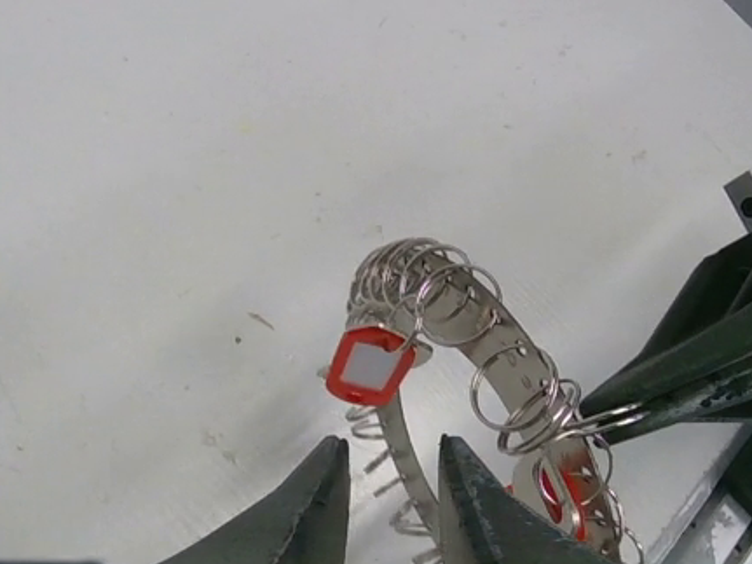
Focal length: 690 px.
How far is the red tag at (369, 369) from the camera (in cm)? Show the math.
True size ≈ 2.2 cm
Opposite edges: (357, 403), (385, 328)
Apparent size = √((385 − 357)² + (403 − 328)²) = 80 px
Distance from the camera = focal length × true size / apparent size = 690 × 2.2 / 80 = 19.0 cm
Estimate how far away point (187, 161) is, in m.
0.375
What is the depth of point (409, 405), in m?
0.365
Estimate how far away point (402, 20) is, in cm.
45.3
